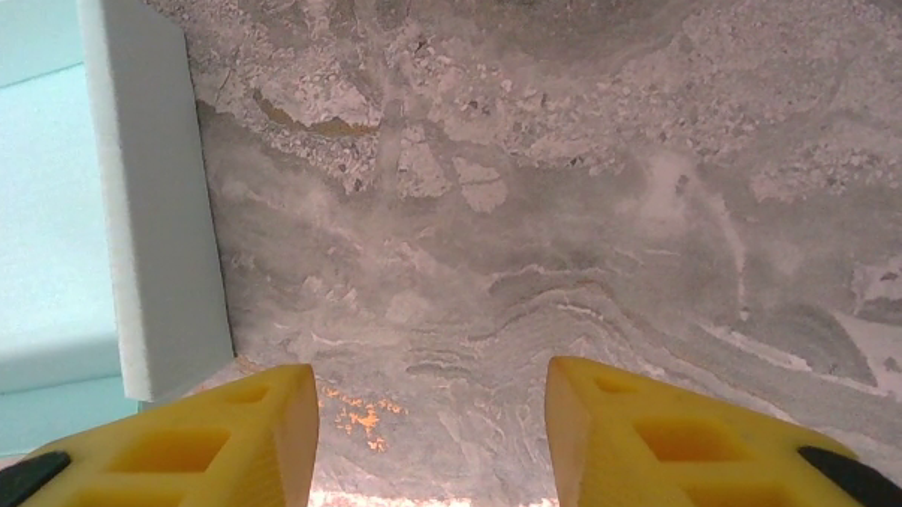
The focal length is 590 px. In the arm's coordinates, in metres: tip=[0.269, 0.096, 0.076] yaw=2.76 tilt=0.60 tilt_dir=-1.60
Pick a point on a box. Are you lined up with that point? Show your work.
Box: pixel (86, 313)
Spot straight below the gripper: (486, 328)
Offset right in the image ≈ -0.123 m
Offset up in the image ≈ 0.003 m
Image right, in the arm's axes = (cos(yaw), sin(yaw)) = (cos(2.76), sin(2.76)) = (-0.928, 0.372)
Image up, in the arm's axes = (-sin(yaw), cos(yaw)) = (-0.372, -0.928)
Move = offset right × image right + offset up × image up = -0.123 × (-0.928, 0.372) + 0.003 × (-0.372, -0.928) = (0.113, -0.049) m
Goal = tip + move = (0.269, 0.096) + (0.113, -0.049) = (0.382, 0.047) m
Length of the move = √(0.113² + (-0.049)²) = 0.123 m
Lined up (within 0.02 m)? 0.123 ≥ 0.02, so no
